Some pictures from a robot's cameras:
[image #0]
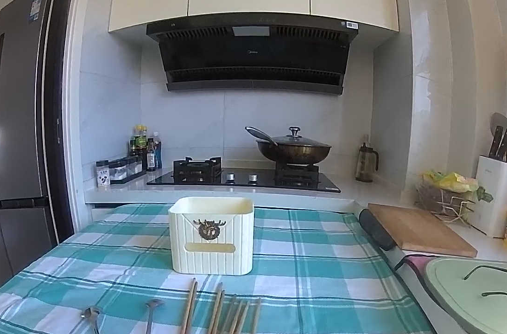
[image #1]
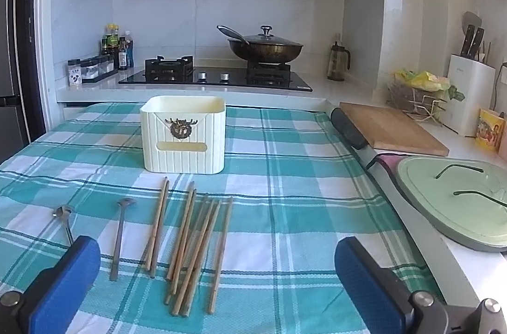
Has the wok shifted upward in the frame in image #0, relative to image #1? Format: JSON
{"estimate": "no"}
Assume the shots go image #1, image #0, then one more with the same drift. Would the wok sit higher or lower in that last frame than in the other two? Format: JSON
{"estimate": "lower"}
